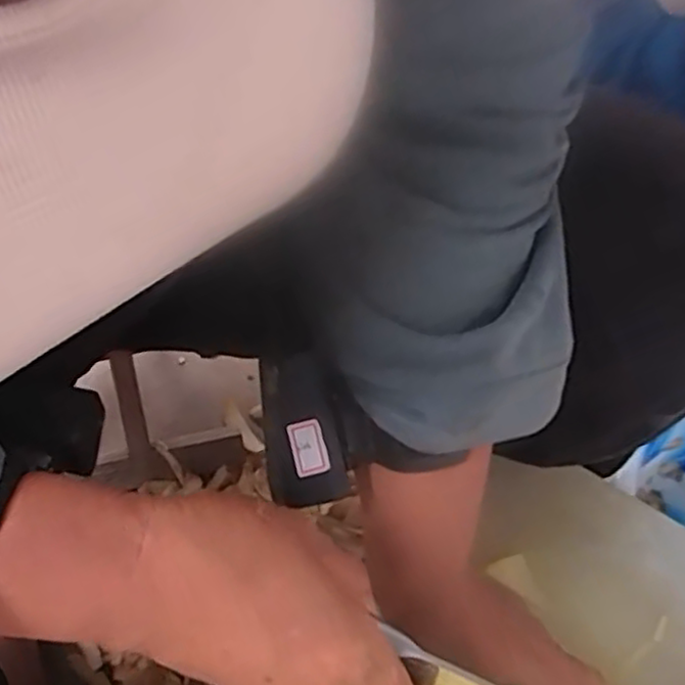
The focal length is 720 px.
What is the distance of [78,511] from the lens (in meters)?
0.219

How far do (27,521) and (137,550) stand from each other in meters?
0.037

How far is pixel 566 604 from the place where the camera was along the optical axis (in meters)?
0.432

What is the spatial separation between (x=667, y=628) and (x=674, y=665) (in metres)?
0.021

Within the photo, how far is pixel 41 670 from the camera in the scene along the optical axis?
55.9cm

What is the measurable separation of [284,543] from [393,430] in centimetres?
8.3

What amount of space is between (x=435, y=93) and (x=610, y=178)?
0.113 m

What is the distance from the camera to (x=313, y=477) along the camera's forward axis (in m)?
0.315

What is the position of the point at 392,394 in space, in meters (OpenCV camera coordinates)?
(0.018, 0.023, 0.302)

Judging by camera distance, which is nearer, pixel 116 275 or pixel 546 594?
pixel 116 275

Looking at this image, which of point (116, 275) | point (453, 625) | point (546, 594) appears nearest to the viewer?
point (116, 275)

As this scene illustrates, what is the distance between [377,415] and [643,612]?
238 millimetres

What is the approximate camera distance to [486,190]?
28.7 centimetres

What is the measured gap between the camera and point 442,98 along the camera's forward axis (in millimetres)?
278

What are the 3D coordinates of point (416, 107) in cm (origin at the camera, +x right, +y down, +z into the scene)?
(2.3, -8.0, 27.8)

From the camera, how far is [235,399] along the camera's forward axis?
0.755 m

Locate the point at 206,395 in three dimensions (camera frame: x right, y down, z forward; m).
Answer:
(-0.147, 0.058, 0.749)

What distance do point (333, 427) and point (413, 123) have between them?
0.406ft

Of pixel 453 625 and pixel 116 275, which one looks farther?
pixel 453 625

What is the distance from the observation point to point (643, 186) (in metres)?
0.350

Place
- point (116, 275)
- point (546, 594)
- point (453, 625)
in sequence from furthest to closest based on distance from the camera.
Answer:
point (546, 594) → point (453, 625) → point (116, 275)

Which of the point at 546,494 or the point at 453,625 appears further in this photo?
the point at 546,494

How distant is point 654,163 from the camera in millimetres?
349
